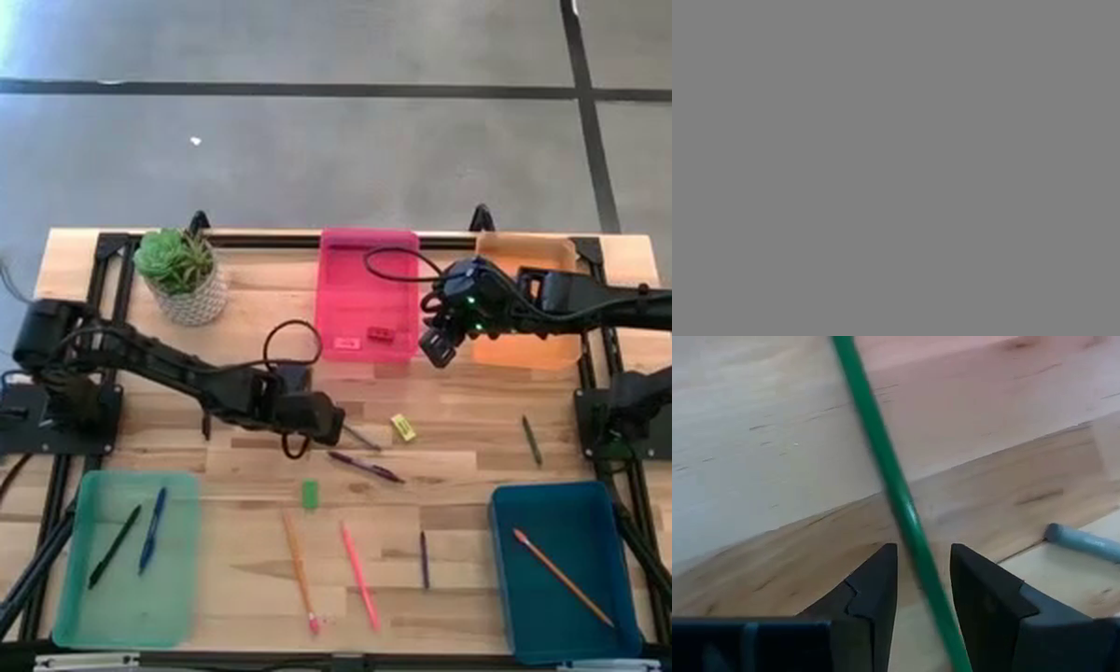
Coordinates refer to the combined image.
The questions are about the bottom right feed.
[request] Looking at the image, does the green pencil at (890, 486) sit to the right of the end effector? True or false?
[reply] False.
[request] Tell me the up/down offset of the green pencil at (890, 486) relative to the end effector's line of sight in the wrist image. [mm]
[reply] 24 millimetres up.
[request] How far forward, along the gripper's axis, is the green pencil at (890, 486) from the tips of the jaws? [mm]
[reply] ~13 millimetres.
